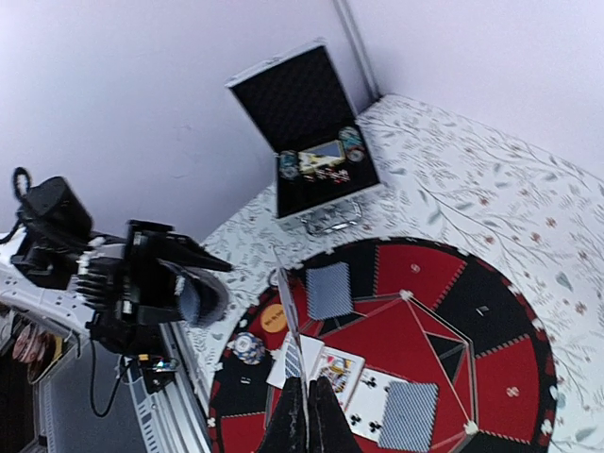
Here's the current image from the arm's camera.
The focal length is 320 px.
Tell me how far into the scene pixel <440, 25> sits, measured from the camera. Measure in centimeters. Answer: 47.4
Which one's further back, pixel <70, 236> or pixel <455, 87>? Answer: pixel <455, 87>
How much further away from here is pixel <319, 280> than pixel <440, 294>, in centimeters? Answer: 9.0
